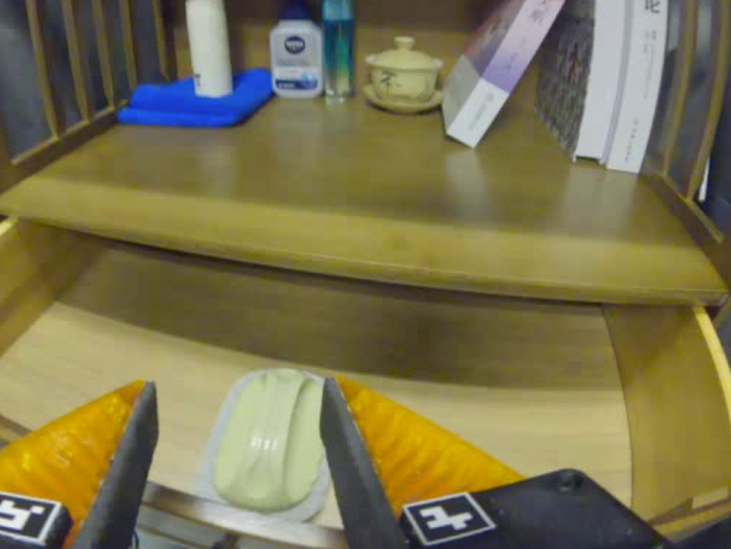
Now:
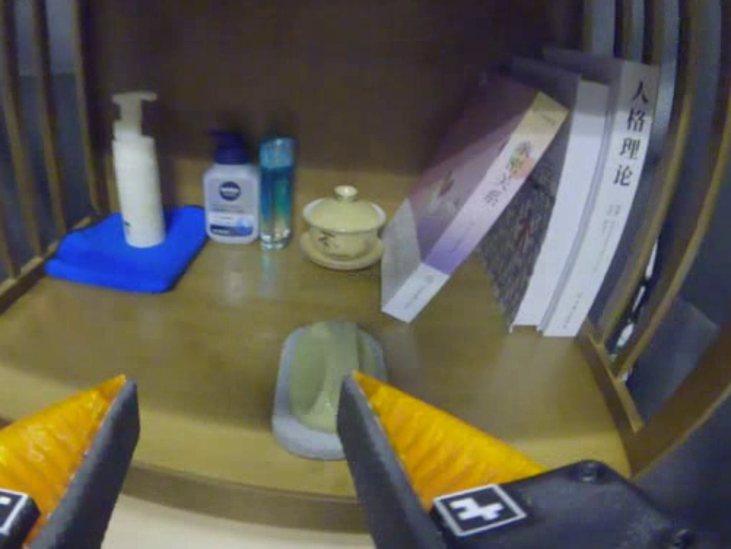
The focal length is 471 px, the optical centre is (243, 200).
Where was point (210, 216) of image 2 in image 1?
[276, 72]
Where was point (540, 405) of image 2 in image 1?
[616, 223]
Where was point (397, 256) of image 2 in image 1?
[456, 92]
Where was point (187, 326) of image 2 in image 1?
[256, 151]
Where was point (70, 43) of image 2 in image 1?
out of view
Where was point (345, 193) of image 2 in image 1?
[402, 42]
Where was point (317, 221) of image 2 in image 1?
[378, 63]
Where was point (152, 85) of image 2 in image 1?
out of view
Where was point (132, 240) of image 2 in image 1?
[201, 90]
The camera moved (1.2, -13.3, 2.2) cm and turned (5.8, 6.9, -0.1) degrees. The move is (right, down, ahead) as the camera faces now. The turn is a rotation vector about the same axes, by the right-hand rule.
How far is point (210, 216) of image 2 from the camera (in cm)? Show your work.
Same point in image 1: (276, 72)
Lens distortion: too large to triangulate
Estimated depth: about 52.2 cm
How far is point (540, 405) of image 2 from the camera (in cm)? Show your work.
Same point in image 1: (616, 223)
Lens distortion: too large to triangulate
Estimated depth: about 26.1 cm
